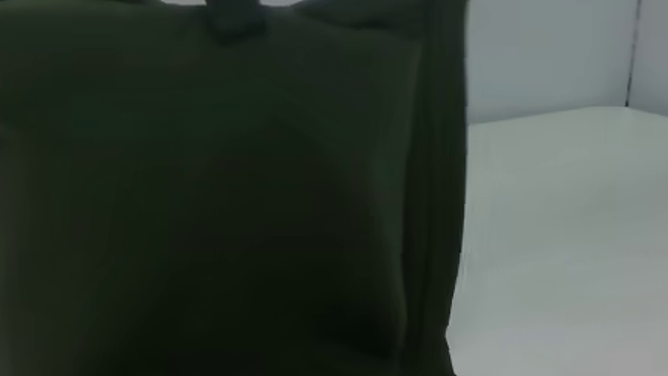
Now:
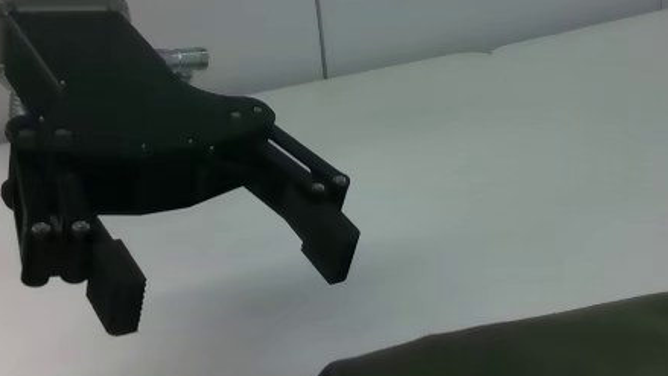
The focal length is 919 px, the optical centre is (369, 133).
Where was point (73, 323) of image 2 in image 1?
out of view
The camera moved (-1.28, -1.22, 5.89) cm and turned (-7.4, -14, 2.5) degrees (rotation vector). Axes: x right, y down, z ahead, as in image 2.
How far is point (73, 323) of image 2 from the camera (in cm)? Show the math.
Same point in image 1: out of view, so can't triangulate
Depth by eye: about 49.5 cm
